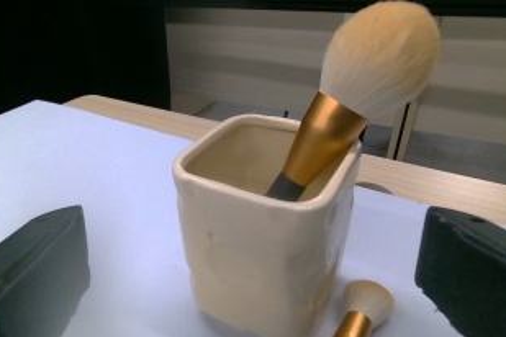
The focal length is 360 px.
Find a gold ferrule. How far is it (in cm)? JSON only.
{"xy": [333, 125], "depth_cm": 17.4}
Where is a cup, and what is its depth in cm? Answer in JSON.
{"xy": [262, 242], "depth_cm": 16.0}
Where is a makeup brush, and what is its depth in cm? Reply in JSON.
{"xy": [380, 53], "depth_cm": 15.1}
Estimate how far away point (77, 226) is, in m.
0.080
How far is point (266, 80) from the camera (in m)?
1.516
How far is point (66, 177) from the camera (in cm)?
38.7
